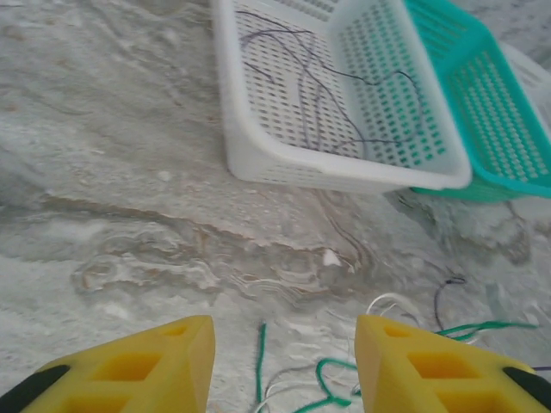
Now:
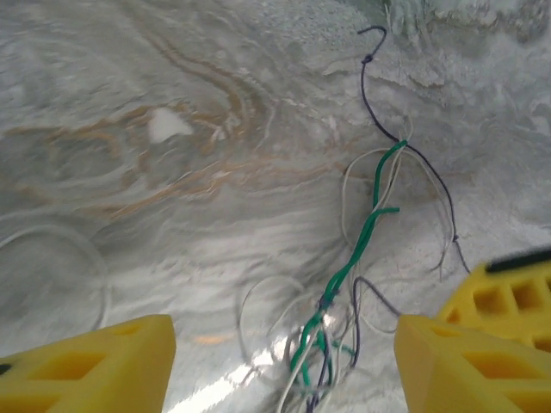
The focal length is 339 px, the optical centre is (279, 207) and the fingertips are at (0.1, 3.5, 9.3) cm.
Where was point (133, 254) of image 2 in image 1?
[308, 317]
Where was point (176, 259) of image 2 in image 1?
[326, 328]
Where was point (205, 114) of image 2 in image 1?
[346, 258]
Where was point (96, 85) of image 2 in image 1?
[306, 232]
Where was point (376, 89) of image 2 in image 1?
[428, 268]
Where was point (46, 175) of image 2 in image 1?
[282, 266]
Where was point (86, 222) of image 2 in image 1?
[292, 293]
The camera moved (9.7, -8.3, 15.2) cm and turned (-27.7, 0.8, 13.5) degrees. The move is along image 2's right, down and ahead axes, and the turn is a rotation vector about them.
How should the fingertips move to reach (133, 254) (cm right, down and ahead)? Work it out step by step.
Match in image 1: (308, 317)
Lens distortion: small
With the camera's turn undone = (308, 317) rotated by (27.7, -0.8, -13.5) degrees = (307, 141)
Disparity in x = 307 - 133 = 174 px
Pixels from centre = 307 - 279 = 28 px
Depth = (focal length · move right - pixels from centre · move ahead) / disparity = (339 · 9.7 - 28 · 15.2) / 174 = (3288.3 - 425.6) / 174 = 2862.7 / 174 = 16.5 cm
Right of the camera = (x - centre x) · depth / focal length = (133 - 279) · 16.5 / 339 = -7.1 cm
Down from the camera = (y - centre y) · depth / focal length = (254 - 207) · 16.5 / 339 = 2.3 cm
Offset = (right, down, depth) - fingertips = (-7.1, 2.3, 16.5) - (0.1, 3.5, 9.3) = (-7.2, -1.2, 7.2) cm
If I closed now, would that point be between the fingertips? no
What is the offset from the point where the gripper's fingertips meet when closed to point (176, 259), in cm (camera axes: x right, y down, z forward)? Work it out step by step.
Match in image 1: (326, 328)
Lens distortion: small
With the camera's turn undone = (326, 328) rotated by (27.7, -0.8, -13.5) degrees = (326, 147)
Disparity in x = 326 - 176 = 150 px
Pixels from centre = 326 - 279 = 47 px
Depth = (focal length · move right - pixels from centre · move ahead) / disparity = (339 · 9.7 - 47 · 15.2) / 150 = (3288.3 - 714.4) / 150 = 2573.9 / 150 = 17.2 cm
Right of the camera = (x - centre x) · depth / focal length = (176 - 279) · 17.2 / 339 = -5.2 cm
Down from the camera = (y - centre y) · depth / focal length = (259 - 207) · 17.2 / 339 = 2.6 cm
Offset = (right, down, depth) - fingertips = (-5.2, 2.6, 17.2) - (0.1, 3.5, 9.3) = (-5.3, -0.9, 7.9) cm
If I closed now, would that point be between the fingertips? no
